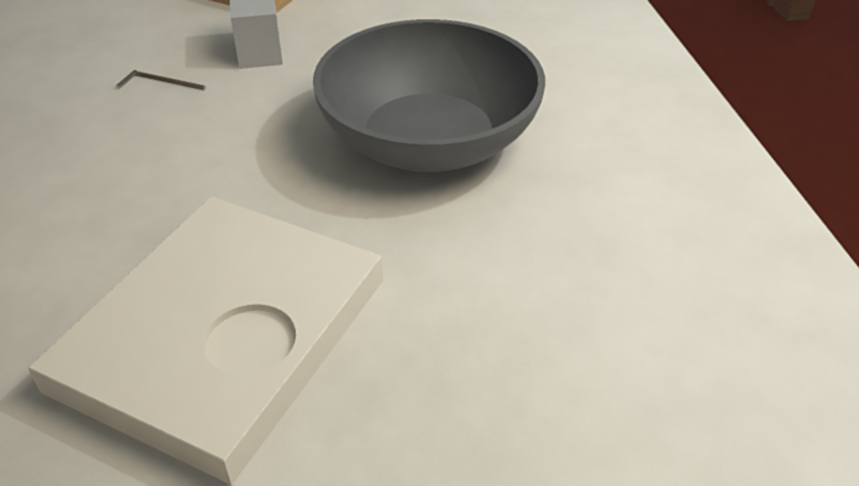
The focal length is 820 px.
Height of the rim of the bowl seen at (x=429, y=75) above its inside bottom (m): 0.04
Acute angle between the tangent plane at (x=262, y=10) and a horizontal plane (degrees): 2
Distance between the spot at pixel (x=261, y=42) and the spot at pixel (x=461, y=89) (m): 0.14
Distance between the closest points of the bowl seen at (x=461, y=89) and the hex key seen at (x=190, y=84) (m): 0.10
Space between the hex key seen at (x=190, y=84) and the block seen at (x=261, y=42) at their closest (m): 0.03
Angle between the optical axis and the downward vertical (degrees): 47
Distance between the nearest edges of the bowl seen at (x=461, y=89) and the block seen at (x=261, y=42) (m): 0.06
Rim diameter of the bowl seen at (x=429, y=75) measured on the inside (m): 0.13
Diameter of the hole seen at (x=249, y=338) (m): 0.04
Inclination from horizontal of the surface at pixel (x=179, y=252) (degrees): 0
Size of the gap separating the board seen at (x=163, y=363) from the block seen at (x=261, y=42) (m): 0.16
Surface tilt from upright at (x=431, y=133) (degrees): 90
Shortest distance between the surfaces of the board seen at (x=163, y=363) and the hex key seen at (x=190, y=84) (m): 0.13
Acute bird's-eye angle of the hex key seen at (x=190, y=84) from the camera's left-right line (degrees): 20
